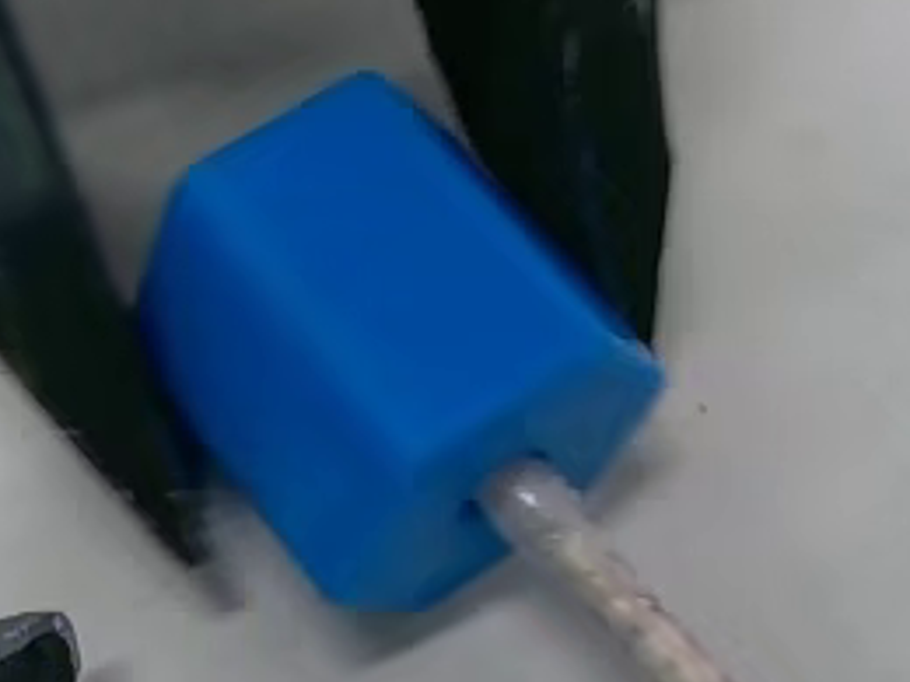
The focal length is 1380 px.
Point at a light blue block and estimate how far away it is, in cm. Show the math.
Pixel: (362, 327)
Opposite edges: (217, 151), (488, 476)
Apparent size = √((488 - 217)² + (476 - 151)²) = 423 px
Real size ≈ 3.2 cm
Depth = focal length × real size / apparent size = 1380 × 3.2 / 423 = 10.4 cm
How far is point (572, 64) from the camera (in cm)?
10.7
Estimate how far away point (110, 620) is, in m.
0.113
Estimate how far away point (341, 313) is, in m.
0.099
